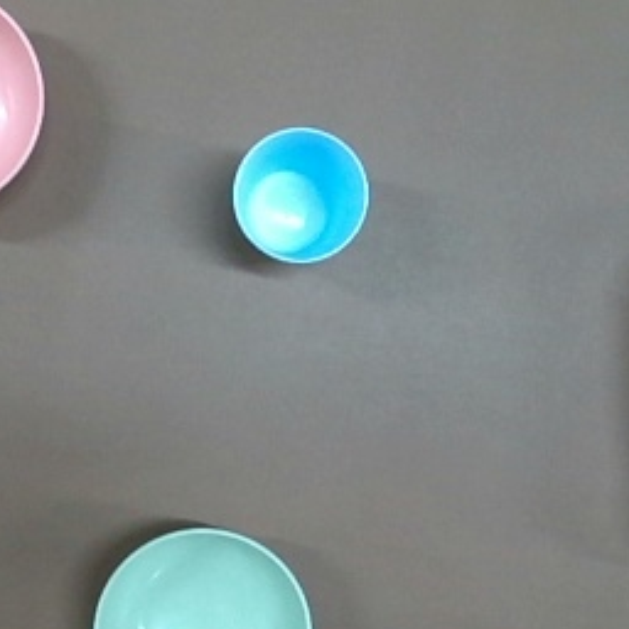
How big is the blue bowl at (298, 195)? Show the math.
True size ≈ 8.1 cm
Edge pixels: (300, 128), (300, 261)
Apparent size = 261 - 128 = 133 px
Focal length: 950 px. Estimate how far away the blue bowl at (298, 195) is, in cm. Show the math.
Depth = focal length * true size / apparent size = 950 * 8.1 / 133 = 57.9 cm
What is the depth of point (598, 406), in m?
0.628
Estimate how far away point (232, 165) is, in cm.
61.8
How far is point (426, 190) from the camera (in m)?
0.619
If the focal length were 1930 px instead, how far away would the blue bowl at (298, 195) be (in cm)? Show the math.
Depth = focal length * true size / apparent size = 1930 * 8.1 / 133 = 117.5 cm
